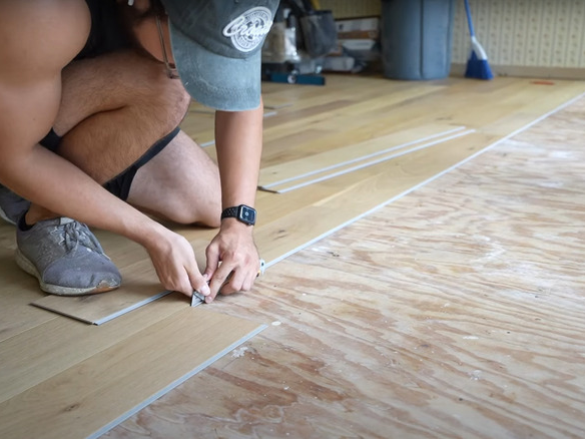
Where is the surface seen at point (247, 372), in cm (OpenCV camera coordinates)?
(-7, 23, 98)

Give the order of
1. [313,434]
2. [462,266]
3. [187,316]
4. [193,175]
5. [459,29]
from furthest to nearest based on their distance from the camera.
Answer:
[459,29] > [193,175] > [462,266] > [187,316] > [313,434]

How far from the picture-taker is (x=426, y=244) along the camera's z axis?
4.90ft

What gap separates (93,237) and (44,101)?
0.43 metres

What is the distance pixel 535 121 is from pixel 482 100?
74 cm

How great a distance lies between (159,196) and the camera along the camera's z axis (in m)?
1.58

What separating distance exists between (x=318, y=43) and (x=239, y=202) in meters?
3.50

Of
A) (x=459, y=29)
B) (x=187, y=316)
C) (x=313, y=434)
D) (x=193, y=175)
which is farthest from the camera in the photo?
(x=459, y=29)

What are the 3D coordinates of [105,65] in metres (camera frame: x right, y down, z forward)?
(-0.36, -0.30, 1.26)

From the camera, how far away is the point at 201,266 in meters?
1.37

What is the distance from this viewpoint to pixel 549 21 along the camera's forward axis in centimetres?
464

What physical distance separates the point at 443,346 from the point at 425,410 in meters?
0.18

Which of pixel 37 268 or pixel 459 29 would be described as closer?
pixel 37 268

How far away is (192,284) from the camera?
3.90 feet

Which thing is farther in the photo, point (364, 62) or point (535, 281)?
point (364, 62)

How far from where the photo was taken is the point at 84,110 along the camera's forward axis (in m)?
1.31

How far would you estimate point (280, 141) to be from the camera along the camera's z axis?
2666mm

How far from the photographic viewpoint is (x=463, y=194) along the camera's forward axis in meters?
1.87

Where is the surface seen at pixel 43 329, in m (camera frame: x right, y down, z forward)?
(-0.42, 0.19, 1.12)

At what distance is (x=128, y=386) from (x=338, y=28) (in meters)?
4.75

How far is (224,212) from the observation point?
4.26 feet

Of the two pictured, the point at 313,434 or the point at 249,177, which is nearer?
the point at 313,434

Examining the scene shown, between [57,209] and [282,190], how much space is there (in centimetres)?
89
